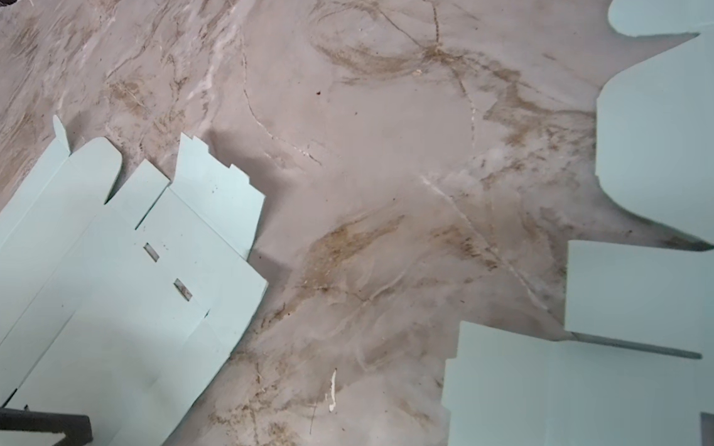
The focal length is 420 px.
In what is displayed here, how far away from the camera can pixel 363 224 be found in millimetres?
245

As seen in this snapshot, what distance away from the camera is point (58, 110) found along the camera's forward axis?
1.309 feet

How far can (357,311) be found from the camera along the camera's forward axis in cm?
22.6

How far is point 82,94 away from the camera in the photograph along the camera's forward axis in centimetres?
39.5

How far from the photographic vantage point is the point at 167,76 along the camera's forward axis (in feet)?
1.173

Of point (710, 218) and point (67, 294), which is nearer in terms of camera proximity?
point (710, 218)

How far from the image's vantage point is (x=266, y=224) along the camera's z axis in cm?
26.5

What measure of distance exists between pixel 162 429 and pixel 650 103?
294mm

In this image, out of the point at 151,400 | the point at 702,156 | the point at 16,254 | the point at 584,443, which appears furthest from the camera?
the point at 16,254

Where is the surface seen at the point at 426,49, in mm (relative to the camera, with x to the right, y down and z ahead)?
(39, -99, 279)

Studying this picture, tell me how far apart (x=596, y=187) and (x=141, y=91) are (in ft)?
1.142

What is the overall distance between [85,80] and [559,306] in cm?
45.2

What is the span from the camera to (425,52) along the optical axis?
0.912ft

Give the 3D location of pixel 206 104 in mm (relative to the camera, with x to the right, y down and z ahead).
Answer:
(-121, -88, 326)

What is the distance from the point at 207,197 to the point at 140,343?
104mm

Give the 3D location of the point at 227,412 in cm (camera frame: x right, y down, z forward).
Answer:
(-7.3, 10.0, 22.3)

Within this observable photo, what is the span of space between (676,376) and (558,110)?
121 mm

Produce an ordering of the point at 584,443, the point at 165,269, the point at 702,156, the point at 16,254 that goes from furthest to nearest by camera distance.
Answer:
the point at 16,254 → the point at 165,269 → the point at 702,156 → the point at 584,443

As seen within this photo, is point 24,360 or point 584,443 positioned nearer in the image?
point 584,443

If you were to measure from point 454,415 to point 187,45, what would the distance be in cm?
34.6

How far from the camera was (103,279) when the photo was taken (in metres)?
0.290

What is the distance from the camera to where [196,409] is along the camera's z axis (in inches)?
9.03

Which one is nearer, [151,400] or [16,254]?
[151,400]
